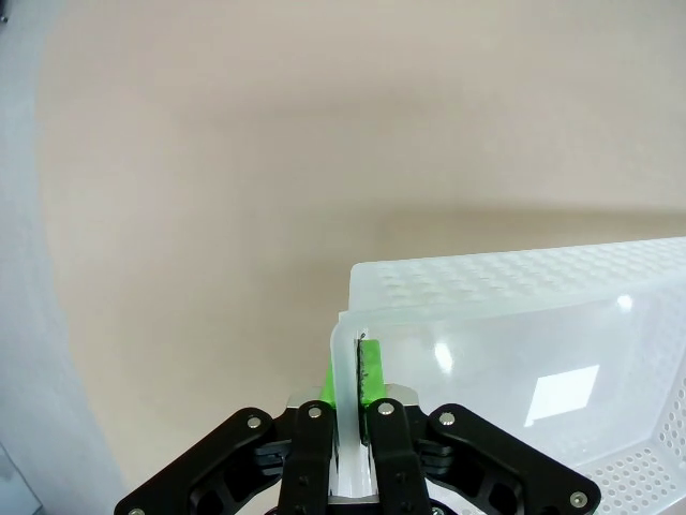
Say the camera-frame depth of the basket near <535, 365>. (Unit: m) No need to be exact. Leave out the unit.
0.21

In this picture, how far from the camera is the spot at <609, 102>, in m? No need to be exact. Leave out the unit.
0.19

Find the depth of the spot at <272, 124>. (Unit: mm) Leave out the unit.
240

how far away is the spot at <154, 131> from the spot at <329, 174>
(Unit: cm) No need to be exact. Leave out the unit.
14

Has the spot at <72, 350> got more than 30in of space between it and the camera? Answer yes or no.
No

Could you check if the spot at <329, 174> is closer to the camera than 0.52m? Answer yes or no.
Yes

